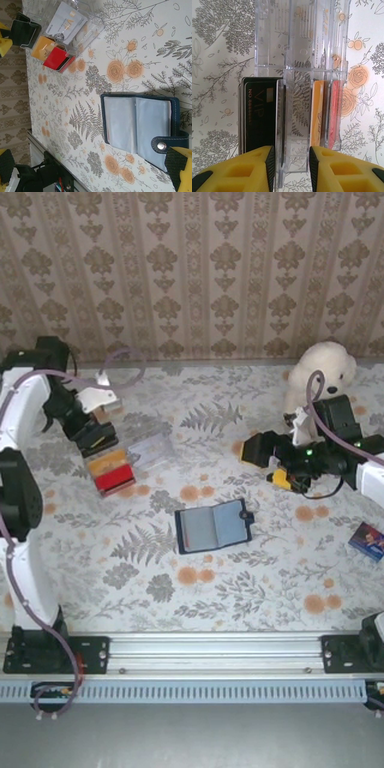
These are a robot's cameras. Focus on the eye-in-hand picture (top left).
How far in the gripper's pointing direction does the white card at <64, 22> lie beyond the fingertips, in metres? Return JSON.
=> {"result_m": 0.268}
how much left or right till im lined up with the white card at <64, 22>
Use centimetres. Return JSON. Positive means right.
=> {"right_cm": -4.4}
